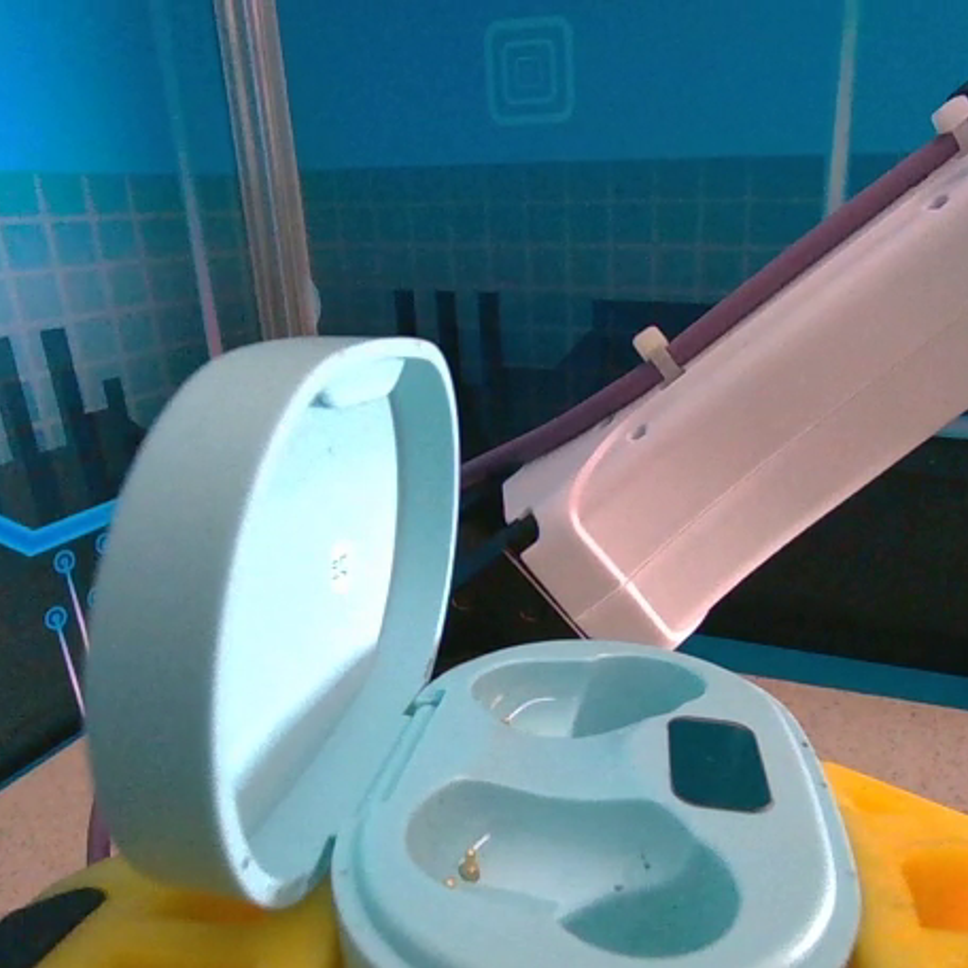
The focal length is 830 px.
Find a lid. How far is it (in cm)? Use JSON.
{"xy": [272, 582], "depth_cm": 7.1}
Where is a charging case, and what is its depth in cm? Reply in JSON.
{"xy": [574, 828], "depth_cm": 6.4}
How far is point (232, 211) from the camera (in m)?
0.74
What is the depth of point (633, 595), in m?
0.21
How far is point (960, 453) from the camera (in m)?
0.64
